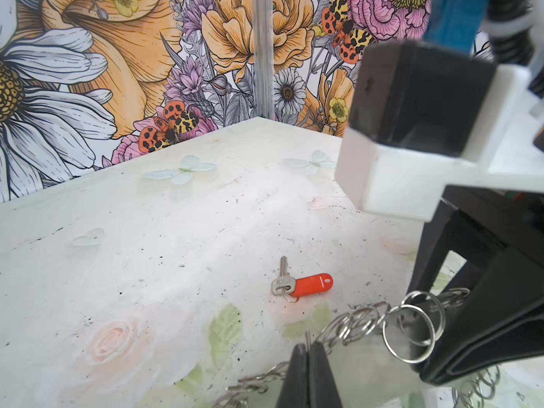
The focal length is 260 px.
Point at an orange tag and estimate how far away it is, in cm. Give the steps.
Location: (312, 285)
Opposite edges: (294, 289), (333, 280)
Size in pixels = sqrt((333 - 294)^2 + (289 - 280)^2) = 40 px
Actual size: about 4.1 cm
Distance = focal length * actual size / size in pixels = 260 * 4.1 / 40 = 26.6 cm
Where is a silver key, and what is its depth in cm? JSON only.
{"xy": [283, 285], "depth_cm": 27.3}
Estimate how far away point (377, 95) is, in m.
0.072
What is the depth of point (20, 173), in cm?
40.1
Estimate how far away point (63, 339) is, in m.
0.221
